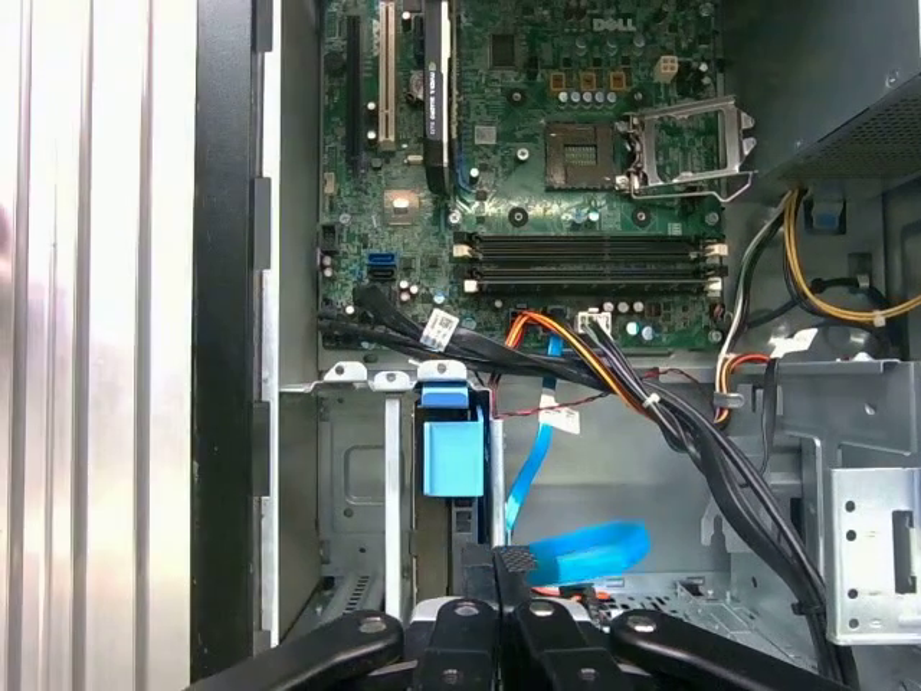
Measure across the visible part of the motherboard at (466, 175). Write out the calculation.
True size ≈ 21.6 cm
Edge pixels: (323, 175), (681, 175)
Size in the image = 681 − 323 = 358 px
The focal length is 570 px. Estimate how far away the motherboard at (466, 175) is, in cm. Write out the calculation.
Depth = focal length × true size ÷ size in the image = 570 × 21.6 ÷ 358 = 34.4 cm
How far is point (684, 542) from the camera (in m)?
0.36
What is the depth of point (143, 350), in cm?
36.2
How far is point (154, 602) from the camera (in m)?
0.35
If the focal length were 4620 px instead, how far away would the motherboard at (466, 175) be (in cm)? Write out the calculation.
Depth = focal length × true size ÷ size in the image = 4620 × 21.6 ÷ 358 = 278.7 cm
